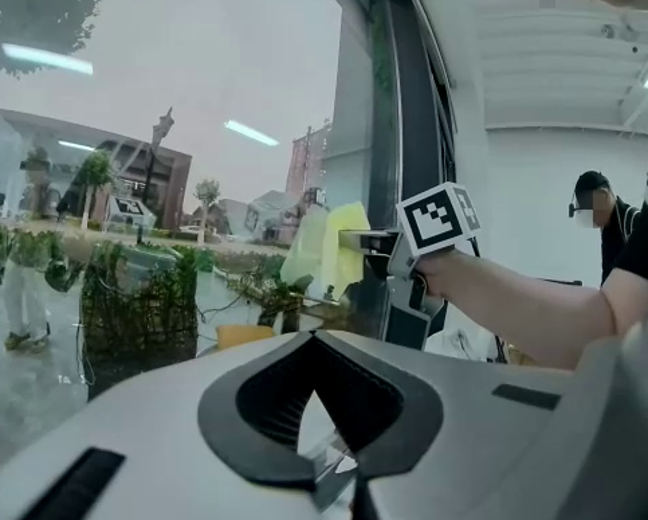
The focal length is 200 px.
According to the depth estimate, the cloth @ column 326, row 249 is 32 centimeters from the camera.
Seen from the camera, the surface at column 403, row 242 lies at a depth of 24 centimeters.
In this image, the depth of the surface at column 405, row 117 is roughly 58 centimeters.
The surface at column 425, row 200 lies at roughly 21 centimeters from the camera.
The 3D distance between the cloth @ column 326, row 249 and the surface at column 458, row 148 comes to 155 centimeters.
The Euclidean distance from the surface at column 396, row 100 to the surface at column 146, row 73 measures 74 centimeters.
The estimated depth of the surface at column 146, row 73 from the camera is 16 centimeters.
